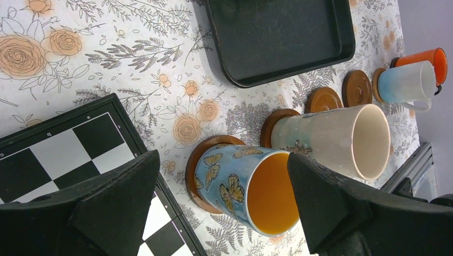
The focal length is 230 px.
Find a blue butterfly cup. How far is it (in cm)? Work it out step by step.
Location: (242, 182)
Edges: (244, 224), (251, 146)
Span in the image = √((251 − 244)² + (224 − 146)²) = 78 px
Physical span ≈ 7.6 cm
Depth = focal length × physical span ÷ span in the image = 230 × 7.6 ÷ 78 = 22.4 cm
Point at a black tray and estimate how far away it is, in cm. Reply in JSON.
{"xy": [282, 38], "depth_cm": 39.7}
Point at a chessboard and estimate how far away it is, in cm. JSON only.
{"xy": [70, 149], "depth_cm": 21.7}
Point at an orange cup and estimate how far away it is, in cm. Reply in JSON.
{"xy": [433, 55], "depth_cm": 55.0}
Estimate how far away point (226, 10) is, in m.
0.335
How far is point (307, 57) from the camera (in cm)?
43.3
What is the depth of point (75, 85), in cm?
23.6
